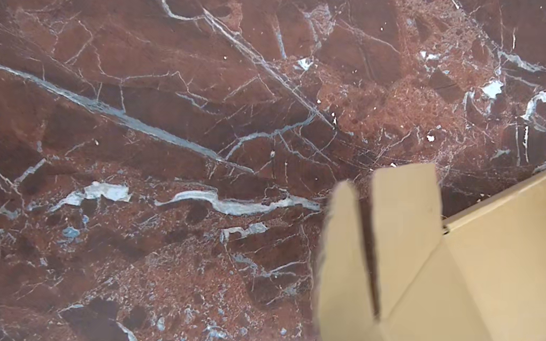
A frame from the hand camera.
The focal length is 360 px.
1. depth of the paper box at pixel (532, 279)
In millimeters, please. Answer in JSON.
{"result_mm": 274}
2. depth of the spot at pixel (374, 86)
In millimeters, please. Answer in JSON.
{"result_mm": 317}
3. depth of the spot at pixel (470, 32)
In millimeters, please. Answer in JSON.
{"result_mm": 336}
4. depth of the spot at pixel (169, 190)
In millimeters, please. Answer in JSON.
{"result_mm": 287}
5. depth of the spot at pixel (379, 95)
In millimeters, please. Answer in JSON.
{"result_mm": 315}
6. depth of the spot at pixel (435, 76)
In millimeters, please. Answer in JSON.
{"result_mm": 322}
